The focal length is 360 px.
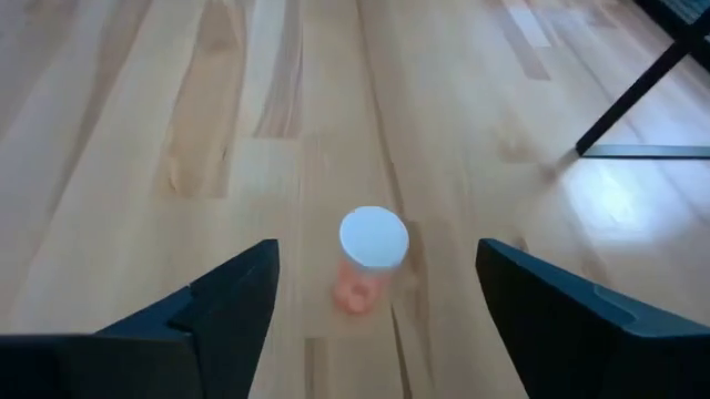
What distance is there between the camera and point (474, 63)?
317mm

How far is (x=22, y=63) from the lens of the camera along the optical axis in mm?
250

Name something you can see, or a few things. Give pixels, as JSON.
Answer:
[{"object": "small pinkish medicine bottle", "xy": [372, 255]}]

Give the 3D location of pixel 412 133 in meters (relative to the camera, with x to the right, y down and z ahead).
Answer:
(0.042, -0.046, 0.257)

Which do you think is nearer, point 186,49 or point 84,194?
point 84,194

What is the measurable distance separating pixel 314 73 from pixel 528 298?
9.58 inches

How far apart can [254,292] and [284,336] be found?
9.5 cm

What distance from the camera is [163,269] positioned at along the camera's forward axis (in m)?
0.179

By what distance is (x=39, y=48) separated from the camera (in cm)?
26.1

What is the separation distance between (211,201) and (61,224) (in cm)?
7.5

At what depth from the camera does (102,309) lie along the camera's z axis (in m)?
0.165

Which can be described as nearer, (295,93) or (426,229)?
(426,229)

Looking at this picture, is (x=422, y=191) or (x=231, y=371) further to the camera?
(x=422, y=191)

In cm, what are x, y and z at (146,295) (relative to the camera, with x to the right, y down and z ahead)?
(-9.8, 4.7, 17.1)

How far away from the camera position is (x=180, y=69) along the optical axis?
0.266 m

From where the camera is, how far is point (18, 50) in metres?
0.257

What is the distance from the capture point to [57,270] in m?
0.172

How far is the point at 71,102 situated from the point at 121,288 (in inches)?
5.70
